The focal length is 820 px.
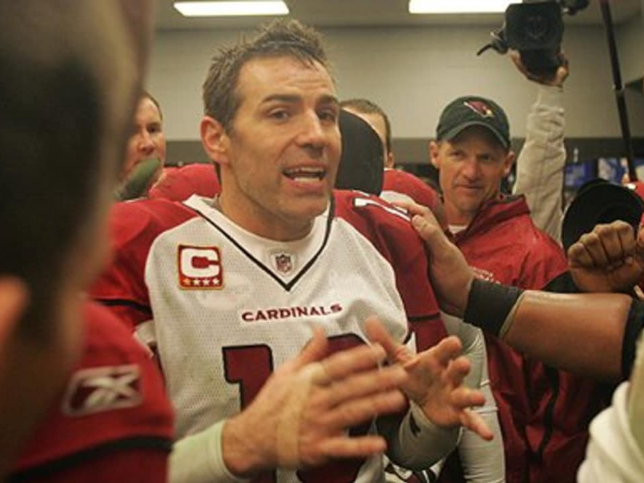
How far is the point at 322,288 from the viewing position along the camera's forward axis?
171 cm

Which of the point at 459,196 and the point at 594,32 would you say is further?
the point at 594,32

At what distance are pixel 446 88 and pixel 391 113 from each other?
59 centimetres

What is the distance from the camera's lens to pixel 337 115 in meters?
1.89

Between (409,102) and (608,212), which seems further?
(409,102)

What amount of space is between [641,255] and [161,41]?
689 cm

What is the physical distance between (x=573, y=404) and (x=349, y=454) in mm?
1272

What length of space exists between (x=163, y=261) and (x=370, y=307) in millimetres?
438

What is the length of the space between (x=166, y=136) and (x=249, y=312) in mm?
6597

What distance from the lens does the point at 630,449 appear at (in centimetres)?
76

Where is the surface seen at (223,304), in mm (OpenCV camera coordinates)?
(-192, 123, 1590)

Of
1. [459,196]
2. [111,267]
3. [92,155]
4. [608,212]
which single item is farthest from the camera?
[459,196]

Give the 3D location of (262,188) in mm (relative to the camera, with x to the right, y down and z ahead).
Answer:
(-127, -114, 1754)

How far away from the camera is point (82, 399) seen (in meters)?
0.79

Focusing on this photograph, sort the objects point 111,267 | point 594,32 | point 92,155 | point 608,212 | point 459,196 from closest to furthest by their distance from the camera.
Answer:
point 92,155 → point 111,267 → point 608,212 → point 459,196 → point 594,32

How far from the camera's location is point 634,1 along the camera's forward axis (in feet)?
22.1

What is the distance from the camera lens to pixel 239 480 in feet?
4.26

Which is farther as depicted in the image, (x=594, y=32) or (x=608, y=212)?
(x=594, y=32)

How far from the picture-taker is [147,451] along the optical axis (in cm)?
79

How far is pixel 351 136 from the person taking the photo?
235 cm

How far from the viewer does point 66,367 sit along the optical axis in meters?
0.58

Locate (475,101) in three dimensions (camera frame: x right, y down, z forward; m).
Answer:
(0.58, -0.53, 3.11)

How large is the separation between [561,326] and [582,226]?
46cm
